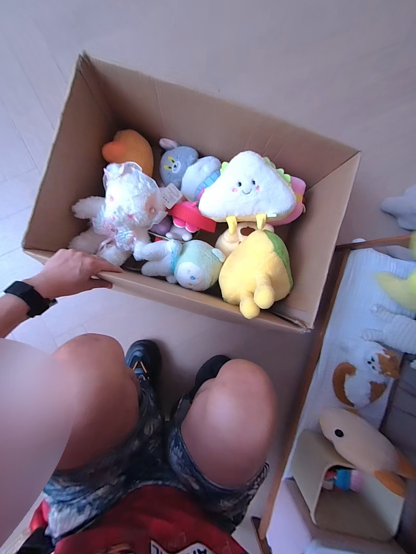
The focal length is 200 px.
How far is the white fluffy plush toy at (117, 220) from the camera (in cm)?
47.8
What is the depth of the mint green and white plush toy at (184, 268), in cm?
53.6
